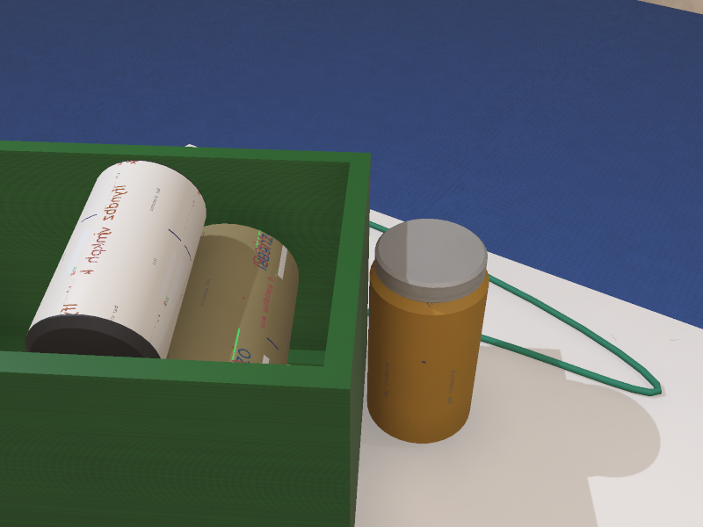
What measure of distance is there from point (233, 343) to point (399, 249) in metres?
0.11

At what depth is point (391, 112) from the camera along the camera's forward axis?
2.52 metres

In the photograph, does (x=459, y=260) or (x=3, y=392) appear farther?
(x=459, y=260)

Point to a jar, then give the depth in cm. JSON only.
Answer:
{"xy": [424, 328], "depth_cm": 43.5}

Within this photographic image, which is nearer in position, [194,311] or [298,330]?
[194,311]

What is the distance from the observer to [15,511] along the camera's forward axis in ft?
1.30

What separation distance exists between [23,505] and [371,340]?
0.22 meters

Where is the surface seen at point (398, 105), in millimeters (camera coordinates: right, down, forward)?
(161, -539, 2557)

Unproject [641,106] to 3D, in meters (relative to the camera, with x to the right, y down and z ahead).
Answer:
(0.987, -0.535, 2.554)

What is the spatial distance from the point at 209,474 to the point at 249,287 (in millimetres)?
114

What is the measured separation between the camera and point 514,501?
0.47m

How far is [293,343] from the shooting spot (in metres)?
0.57

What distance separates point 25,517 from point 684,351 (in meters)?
0.47

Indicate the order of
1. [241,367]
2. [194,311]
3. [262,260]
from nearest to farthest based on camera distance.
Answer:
1. [241,367]
2. [194,311]
3. [262,260]

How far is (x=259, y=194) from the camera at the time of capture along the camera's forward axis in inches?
19.16

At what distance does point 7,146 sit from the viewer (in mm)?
483

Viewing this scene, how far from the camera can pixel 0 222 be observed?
0.52 meters

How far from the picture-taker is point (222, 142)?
2.36m
